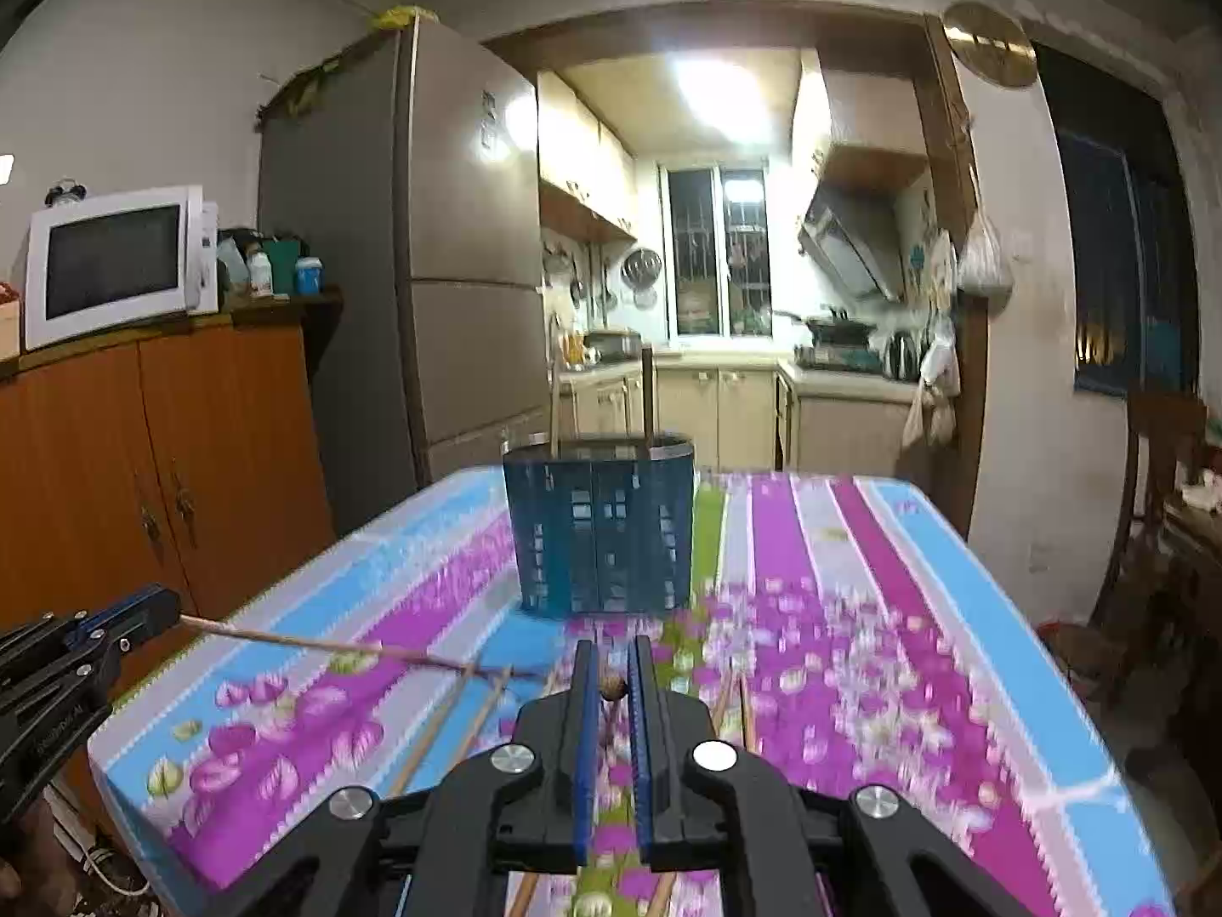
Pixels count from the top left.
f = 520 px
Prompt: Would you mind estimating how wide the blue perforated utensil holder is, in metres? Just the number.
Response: 0.145

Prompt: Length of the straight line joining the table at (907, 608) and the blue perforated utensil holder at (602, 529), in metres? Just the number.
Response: 0.280

